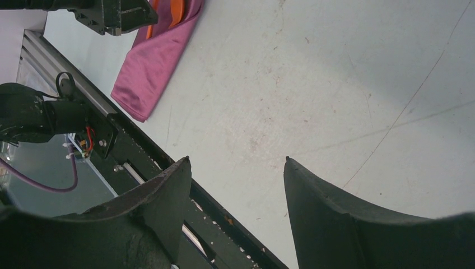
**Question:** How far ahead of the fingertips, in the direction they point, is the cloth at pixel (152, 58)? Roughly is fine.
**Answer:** 0.22 metres.

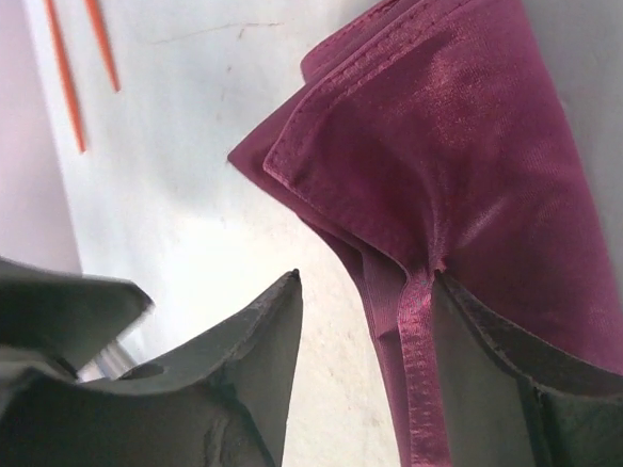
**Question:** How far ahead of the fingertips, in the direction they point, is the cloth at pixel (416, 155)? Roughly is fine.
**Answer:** 0.01 metres.

